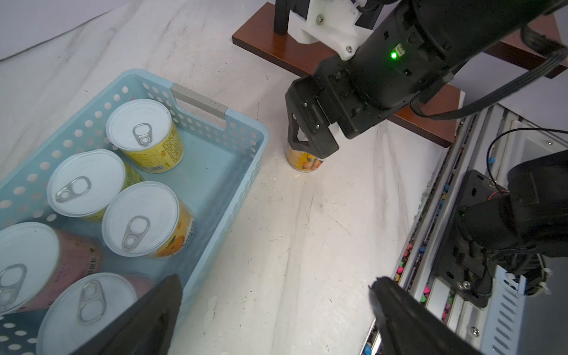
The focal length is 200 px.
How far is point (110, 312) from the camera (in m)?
0.178
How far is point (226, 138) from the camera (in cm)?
29.4
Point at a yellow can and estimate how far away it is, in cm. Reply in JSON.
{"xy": [140, 127], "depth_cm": 25.4}
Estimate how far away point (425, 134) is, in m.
0.375
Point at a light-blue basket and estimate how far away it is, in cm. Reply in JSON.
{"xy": [214, 175], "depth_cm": 30.4}
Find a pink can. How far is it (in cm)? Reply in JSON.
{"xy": [46, 258], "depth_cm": 18.9}
